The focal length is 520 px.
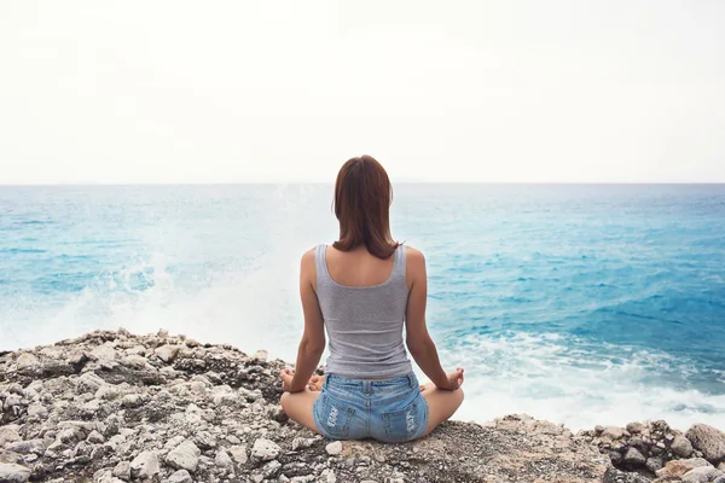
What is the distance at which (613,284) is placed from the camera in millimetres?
21062

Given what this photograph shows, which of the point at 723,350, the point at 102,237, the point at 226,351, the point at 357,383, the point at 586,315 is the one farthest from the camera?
the point at 102,237

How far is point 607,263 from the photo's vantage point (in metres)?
25.6

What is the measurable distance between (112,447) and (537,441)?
9.04 feet

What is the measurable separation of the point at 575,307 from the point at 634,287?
4993 mm

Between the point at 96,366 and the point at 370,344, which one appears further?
the point at 96,366

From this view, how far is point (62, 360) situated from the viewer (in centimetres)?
425

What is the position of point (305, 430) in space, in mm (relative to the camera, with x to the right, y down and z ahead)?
(-375, 1234, 3418)

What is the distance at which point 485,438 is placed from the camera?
3562 mm

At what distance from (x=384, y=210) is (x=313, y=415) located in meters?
1.40

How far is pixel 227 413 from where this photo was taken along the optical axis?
3.69 metres

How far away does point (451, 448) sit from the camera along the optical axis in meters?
3.31

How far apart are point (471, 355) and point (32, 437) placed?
29.6ft

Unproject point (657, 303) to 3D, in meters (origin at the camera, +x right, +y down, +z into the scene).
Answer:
(10.15, 2.14, 17.98)

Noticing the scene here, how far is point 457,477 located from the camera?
3.00 metres

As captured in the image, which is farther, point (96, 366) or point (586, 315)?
point (586, 315)

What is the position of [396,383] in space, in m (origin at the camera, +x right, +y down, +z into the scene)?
(0.21, 0.85, 3.12)

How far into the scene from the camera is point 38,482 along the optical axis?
2.78m

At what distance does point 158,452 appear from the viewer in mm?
2977

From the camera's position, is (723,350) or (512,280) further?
(512,280)

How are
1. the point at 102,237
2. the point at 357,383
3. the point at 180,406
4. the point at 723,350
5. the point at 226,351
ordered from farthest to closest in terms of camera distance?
the point at 102,237 → the point at 723,350 → the point at 226,351 → the point at 180,406 → the point at 357,383

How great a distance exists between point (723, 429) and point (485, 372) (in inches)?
143

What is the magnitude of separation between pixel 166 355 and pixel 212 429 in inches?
60.5
